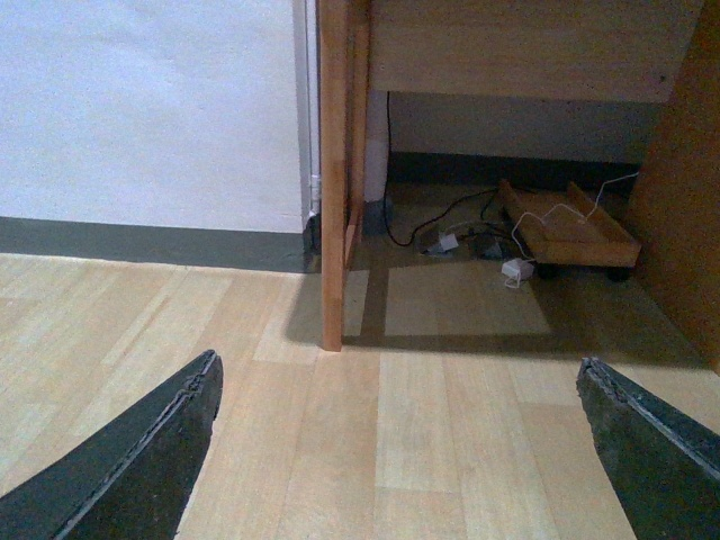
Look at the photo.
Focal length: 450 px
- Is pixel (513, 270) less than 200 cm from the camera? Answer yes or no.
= Yes
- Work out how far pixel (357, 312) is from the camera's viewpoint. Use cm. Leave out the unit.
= 96.9
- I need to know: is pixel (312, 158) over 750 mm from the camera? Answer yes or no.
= Yes
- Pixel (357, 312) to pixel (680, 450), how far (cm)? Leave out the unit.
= 89.9
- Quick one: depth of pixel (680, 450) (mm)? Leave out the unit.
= 72
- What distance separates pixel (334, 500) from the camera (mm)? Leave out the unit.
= 602
